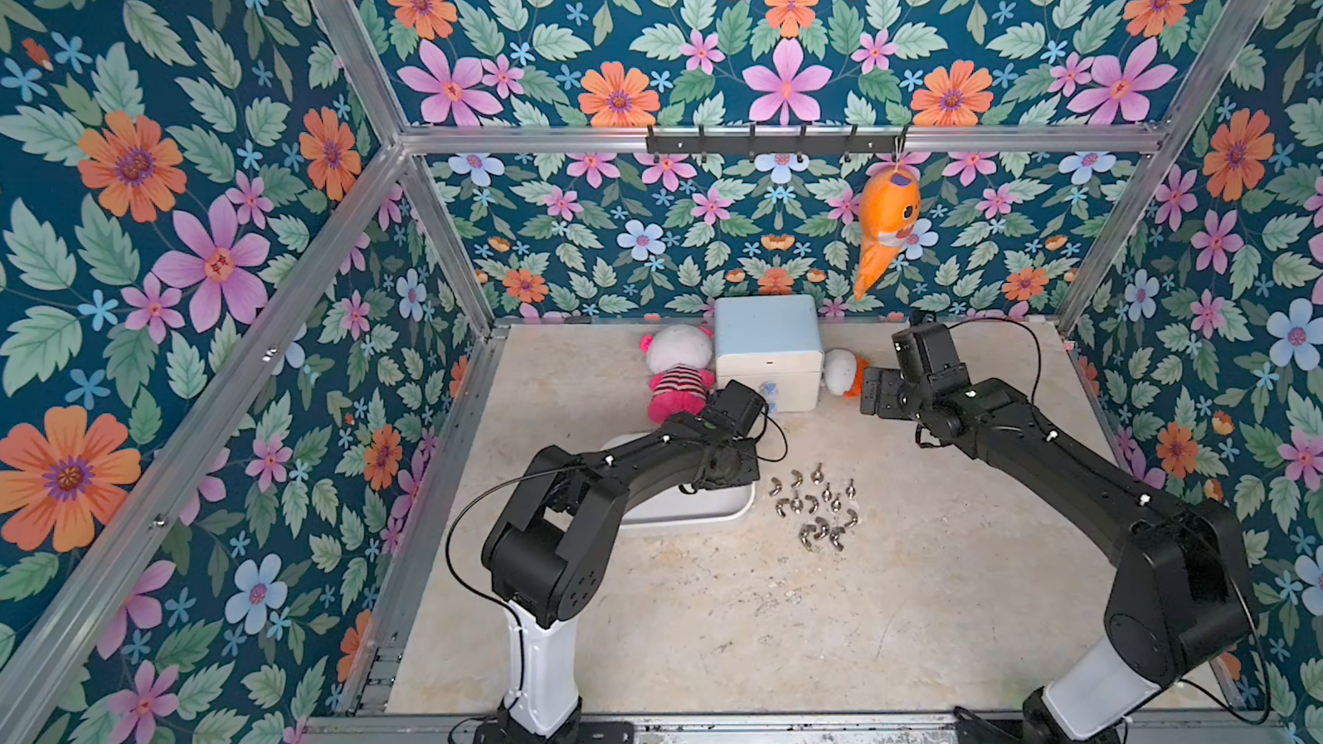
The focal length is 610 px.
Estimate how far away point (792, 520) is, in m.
0.96
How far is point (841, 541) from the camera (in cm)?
93.0
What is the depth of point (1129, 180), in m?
1.02
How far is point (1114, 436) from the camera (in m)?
1.11
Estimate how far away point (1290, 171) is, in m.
0.76
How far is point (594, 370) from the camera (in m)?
1.15
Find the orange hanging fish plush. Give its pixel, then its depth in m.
(892, 192), 0.935 m
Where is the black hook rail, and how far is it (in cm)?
(853, 145), 93.4 cm
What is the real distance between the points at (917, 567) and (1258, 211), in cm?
66.7
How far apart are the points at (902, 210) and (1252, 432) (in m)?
0.57
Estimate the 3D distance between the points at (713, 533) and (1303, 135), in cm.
92.8
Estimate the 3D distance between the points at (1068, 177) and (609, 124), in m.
0.76
